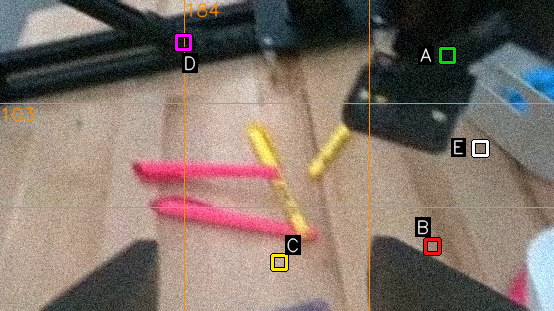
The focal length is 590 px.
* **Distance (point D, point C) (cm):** 27
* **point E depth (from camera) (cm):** 48
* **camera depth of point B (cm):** 43
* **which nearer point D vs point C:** point C
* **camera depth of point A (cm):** 30
